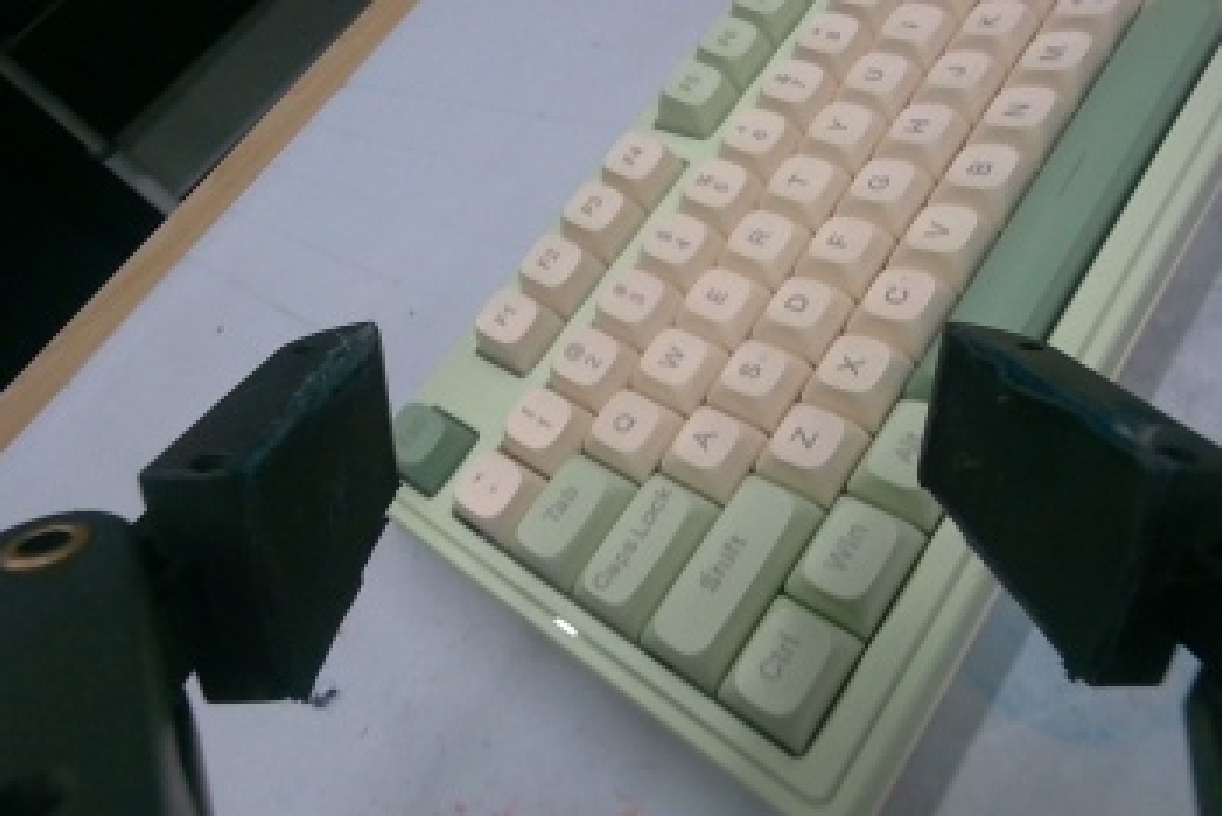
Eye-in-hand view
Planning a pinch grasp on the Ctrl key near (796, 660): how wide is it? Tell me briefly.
Roughly 1.6 cm.
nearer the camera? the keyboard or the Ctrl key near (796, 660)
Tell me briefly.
Should be the Ctrl key.
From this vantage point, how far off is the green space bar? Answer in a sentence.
It's 15.3 cm away.
